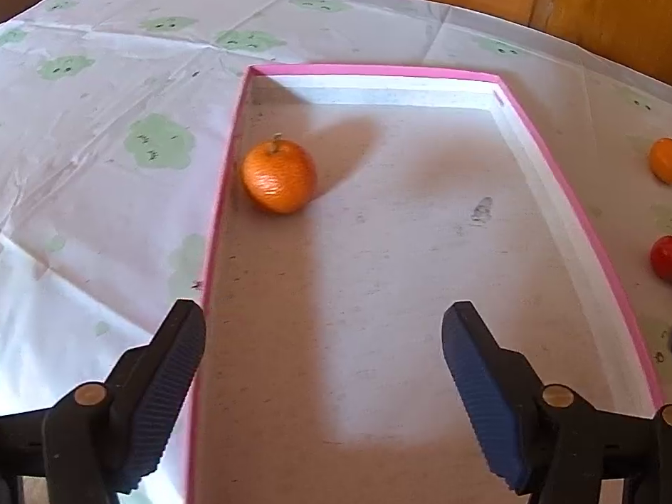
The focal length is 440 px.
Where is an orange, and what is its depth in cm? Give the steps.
Position in the image: (280, 177)
Edges: (262, 142), (297, 210)
Span in the image = √((297 - 262)² + (210 - 142)²) = 76 px
Real span ≈ 3.9 cm
Depth = focal length × real span / span in the image = 440 × 3.9 / 76 = 22.6 cm
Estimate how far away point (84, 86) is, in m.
0.338
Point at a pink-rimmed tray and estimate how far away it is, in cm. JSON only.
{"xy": [339, 479], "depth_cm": 14.1}
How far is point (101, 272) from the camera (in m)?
0.204
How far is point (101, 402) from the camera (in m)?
0.068
